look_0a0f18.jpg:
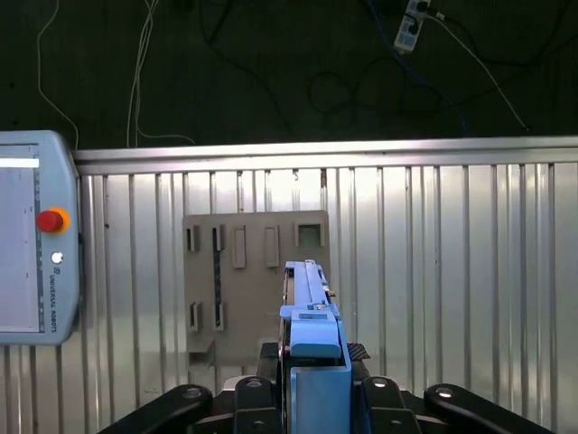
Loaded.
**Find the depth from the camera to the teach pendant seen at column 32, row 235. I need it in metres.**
Maybe 0.490 m.

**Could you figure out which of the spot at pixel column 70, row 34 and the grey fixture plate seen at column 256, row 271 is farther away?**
My answer is the spot at pixel column 70, row 34.

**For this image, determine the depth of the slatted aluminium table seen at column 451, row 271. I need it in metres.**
0.503 m.

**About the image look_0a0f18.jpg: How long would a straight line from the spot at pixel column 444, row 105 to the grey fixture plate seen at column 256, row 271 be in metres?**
The distance is about 1.125 m.

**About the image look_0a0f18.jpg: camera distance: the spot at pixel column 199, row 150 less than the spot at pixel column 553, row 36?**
yep

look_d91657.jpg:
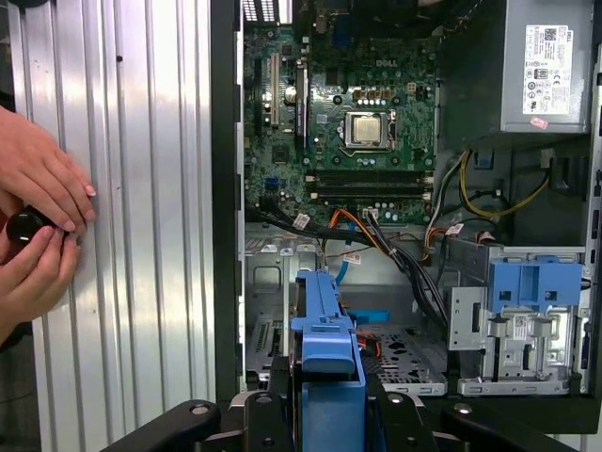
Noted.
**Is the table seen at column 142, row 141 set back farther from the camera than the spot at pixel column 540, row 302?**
yep

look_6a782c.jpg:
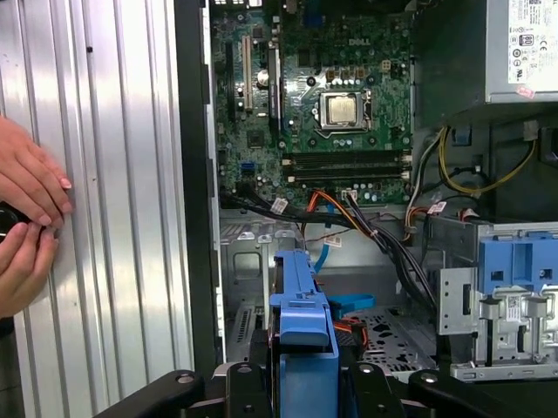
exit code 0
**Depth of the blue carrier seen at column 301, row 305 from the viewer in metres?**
Maybe 0.147 m.

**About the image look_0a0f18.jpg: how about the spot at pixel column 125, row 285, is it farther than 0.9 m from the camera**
nope

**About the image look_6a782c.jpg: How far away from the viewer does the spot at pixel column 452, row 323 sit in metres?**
Close to 0.308 m.

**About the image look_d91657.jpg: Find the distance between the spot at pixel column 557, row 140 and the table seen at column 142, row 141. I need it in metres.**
Somewhere around 0.483 m.

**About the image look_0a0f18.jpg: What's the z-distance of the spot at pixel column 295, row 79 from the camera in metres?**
Estimated at 1.332 m.

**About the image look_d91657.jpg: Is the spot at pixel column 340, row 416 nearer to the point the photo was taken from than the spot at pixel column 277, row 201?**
yep

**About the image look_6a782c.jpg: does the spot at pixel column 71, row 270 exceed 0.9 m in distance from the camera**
nope

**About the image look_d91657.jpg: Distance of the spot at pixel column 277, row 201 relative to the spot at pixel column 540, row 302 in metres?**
Looks like 0.303 m.

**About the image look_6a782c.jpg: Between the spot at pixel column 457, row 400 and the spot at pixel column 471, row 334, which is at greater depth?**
That would be the spot at pixel column 471, row 334.

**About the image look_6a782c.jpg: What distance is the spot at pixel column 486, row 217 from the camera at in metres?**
About 0.425 m.

